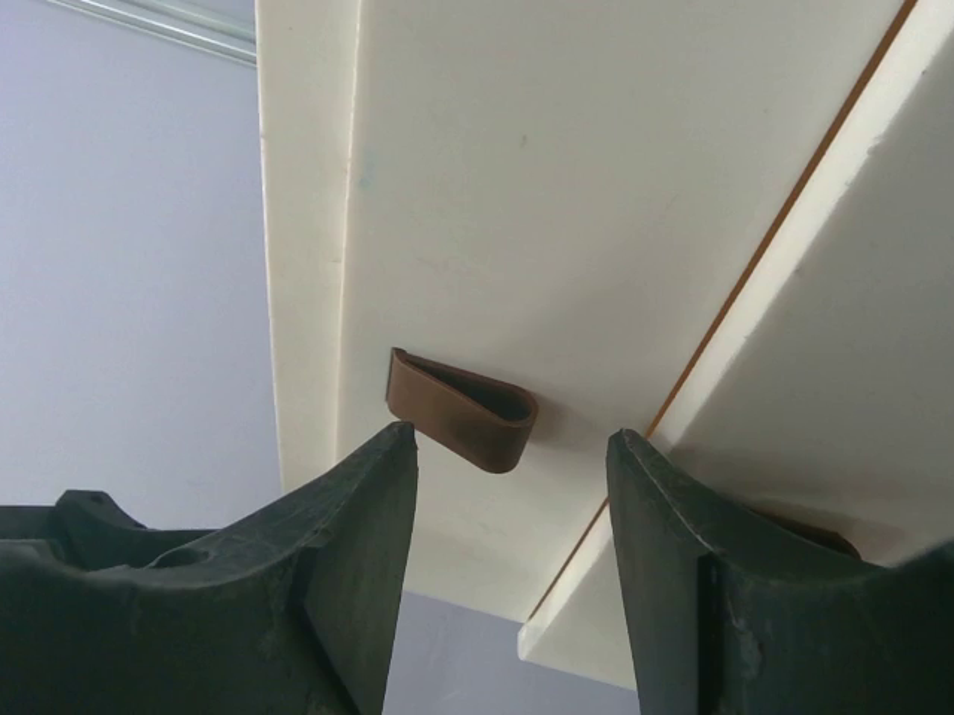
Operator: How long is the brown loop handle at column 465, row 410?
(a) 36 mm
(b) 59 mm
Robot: a
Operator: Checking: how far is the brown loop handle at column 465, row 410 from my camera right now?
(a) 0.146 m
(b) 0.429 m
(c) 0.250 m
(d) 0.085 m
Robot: a
